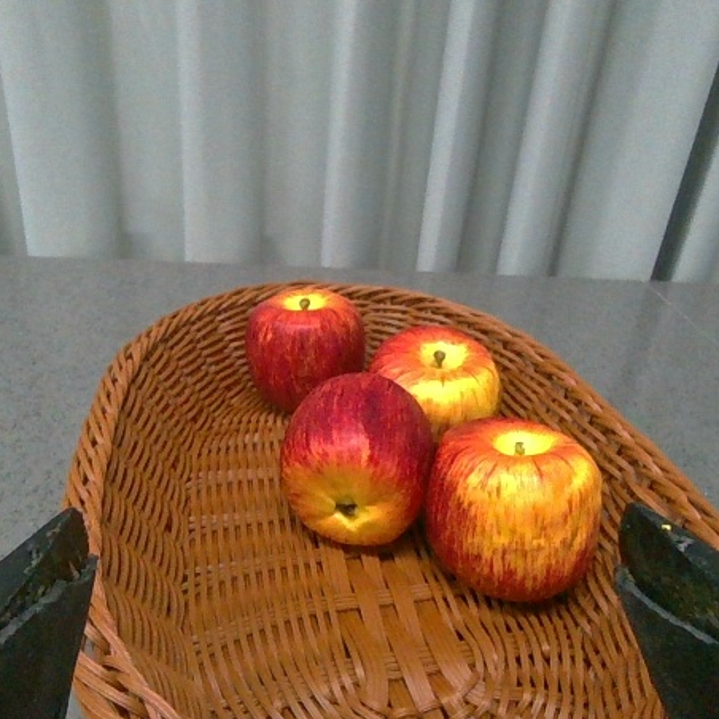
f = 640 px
Width-wise, the apple located at x=357, y=457 comes in at 6 cm.
Measured from the camera, the apple located at x=357, y=457 is 26 cm away.
